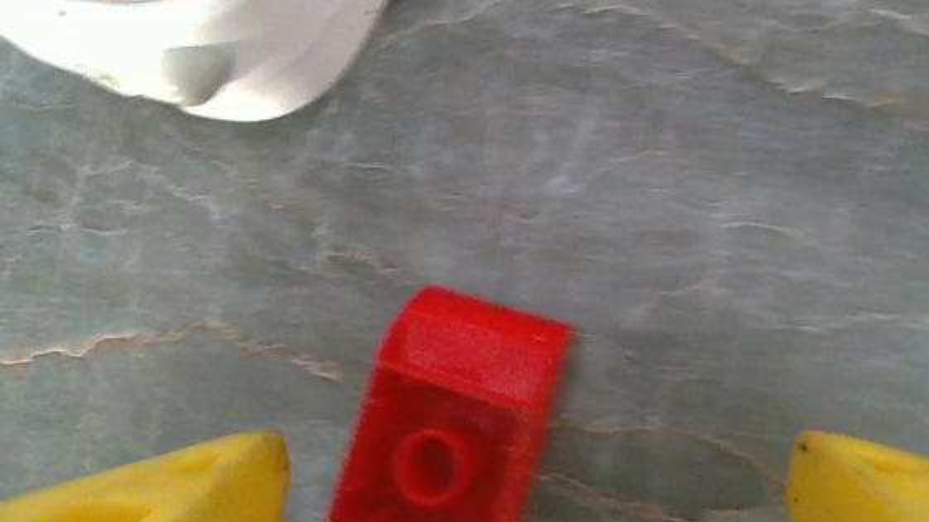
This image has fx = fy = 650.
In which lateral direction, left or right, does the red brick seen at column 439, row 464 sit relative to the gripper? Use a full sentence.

With respect to the fingers, the red brick seen at column 439, row 464 is located on the left.

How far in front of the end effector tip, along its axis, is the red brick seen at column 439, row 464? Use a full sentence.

Looking down the gripper's axis, the fingertips are behind the red brick seen at column 439, row 464 by 2.1 cm.

